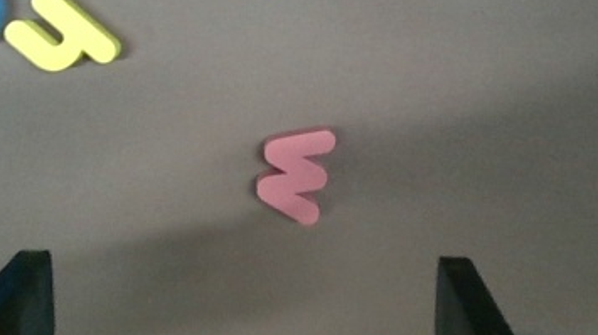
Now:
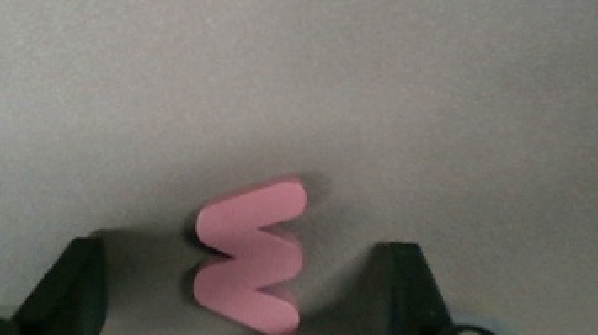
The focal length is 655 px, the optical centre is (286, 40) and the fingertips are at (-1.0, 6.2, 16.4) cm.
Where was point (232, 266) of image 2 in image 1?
[282, 178]
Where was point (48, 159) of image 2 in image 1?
[173, 94]
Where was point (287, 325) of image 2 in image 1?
[311, 218]
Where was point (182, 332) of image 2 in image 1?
[244, 212]
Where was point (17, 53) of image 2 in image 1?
[162, 25]
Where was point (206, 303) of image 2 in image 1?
[263, 198]
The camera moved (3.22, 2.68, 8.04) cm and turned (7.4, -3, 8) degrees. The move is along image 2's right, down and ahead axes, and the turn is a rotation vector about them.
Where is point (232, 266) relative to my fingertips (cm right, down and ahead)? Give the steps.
In image 1: (282, 178)
Lens distortion: small
With the camera's turn undone = (282, 178) rotated by (-7.4, 3, -8) degrees = (343, 266)
Parallax in x = 343 - 232 = 111 px
Pixels from centre = 343 - 286 = 57 px
Depth = (focal length * move right - pixels from centre * move ahead) / parallax = (655 * 3.22 - 57 * 8.04) / 111 = (2109.1 - 458.28) / 111 = 1650.82 / 111 = 14.9 cm
Right of the camera = (x - centre x) * depth / focal length = (232 - 286) * 14.9 / 655 = -1.2 cm
Down from the camera = (y - centre y) * depth / focal length = (266 - 40) * 14.9 / 655 = 5.1 cm
From the fingertips = (right, down, depth) - fingertips = (-1.2, 5.1, 14.9) - (-1.0, 6.2, 16.4) = (-0.2, -1.1, -1.5) cm
Between the fingers? maybe
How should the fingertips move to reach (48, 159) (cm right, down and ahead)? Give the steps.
In image 1: (173, 94)
Lens distortion: small
With the camera's turn undone = (173, 94) rotated by (-7.4, 3, -8) degrees = (221, 193)
Parallax in x = 221 - 48 = 173 px
Pixels from centre = 221 - 286 = -65 px
Depth = (focal length * move right - pixels from centre * move ahead) / parallax = (655 * 3.22 - (-65) * 8.04) / 173 = (2109.1 - (-522.6)) / 173 = 2631.7 / 173 = 15.2 cm
Right of the camera = (x - centre x) * depth / focal length = (48 - 286) * 15.2 / 655 = -5.5 cm
Down from the camera = (y - centre y) * depth / focal length = (159 - 40) * 15.2 / 655 = 2.8 cm
From the fingertips = (right, down, depth) - fingertips = (-5.5, 2.8, 15.2) - (-1.0, 6.2, 16.4) = (-4.5, -3.4, -1.2) cm
Between the fingers? no
